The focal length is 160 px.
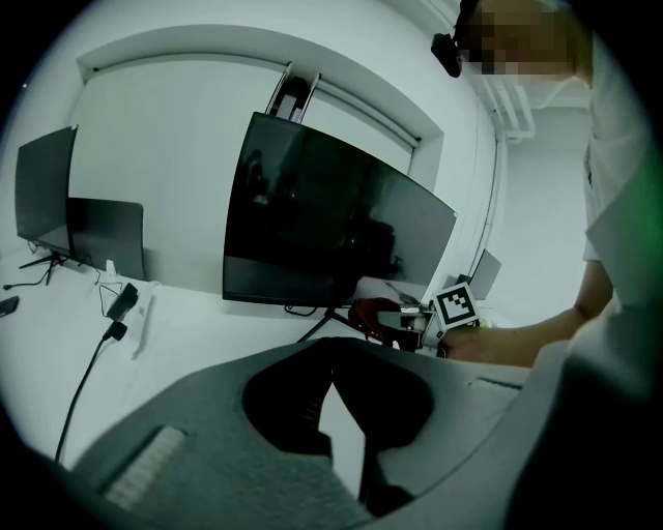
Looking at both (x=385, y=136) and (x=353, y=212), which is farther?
(x=385, y=136)

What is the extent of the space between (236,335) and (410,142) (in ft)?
4.184

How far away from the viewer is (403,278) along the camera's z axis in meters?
0.446

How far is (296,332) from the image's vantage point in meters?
0.404

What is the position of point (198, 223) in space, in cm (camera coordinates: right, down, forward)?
(-53.4, -15.5, 50.7)

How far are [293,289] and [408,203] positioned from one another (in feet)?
1.131

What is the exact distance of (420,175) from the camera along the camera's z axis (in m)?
0.798

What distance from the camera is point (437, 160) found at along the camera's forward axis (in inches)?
27.13

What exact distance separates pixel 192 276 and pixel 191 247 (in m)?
0.132

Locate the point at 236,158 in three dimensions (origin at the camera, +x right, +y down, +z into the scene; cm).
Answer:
(-37.1, -40.4, 49.2)

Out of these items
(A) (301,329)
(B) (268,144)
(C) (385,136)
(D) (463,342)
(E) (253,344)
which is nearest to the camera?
(D) (463,342)

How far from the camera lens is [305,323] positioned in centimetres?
45.3

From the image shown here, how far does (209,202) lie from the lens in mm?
503

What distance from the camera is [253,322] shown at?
387 mm

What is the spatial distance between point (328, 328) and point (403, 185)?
17.36 inches

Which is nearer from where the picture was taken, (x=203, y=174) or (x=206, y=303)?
(x=206, y=303)

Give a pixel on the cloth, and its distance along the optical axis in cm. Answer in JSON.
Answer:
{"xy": [370, 312], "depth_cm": 31.8}

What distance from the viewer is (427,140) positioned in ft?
2.431
